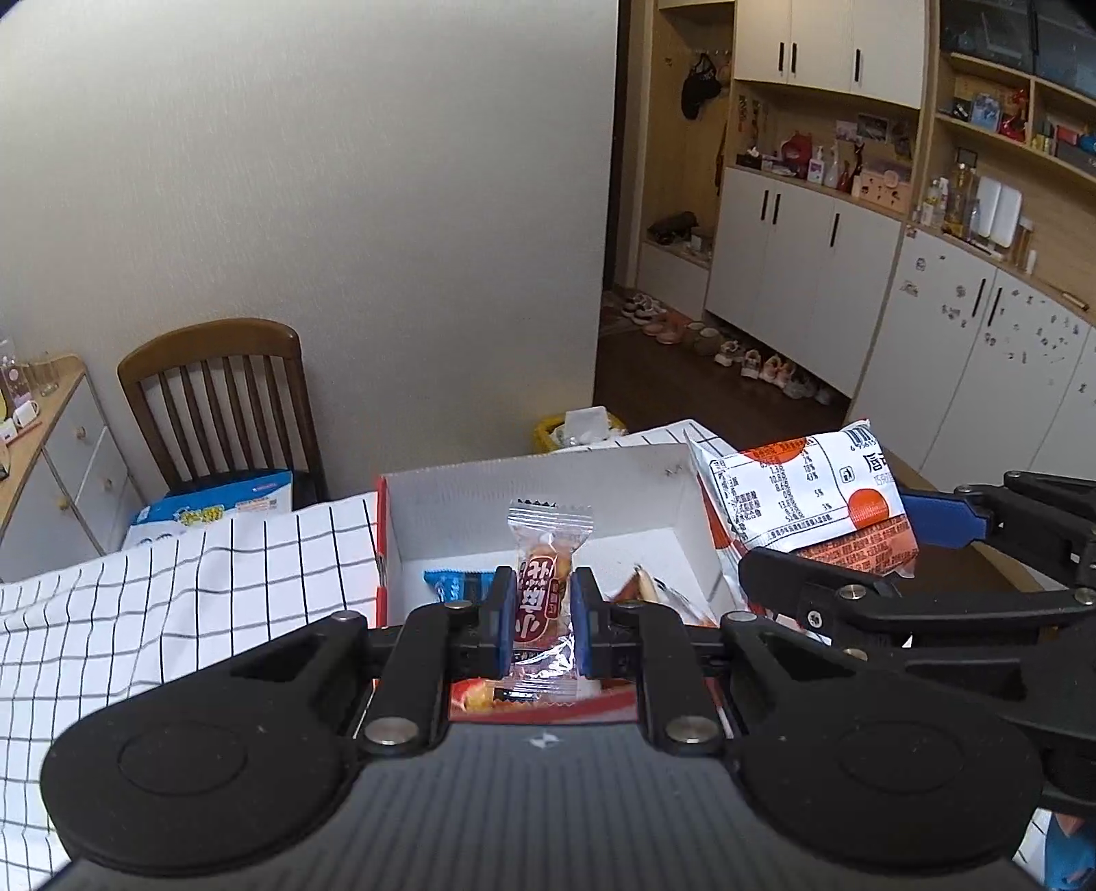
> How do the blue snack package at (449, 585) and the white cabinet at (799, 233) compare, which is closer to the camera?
the blue snack package
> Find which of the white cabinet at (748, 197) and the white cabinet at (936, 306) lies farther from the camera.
the white cabinet at (748, 197)
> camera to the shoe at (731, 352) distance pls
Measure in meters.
approximately 2.354 m
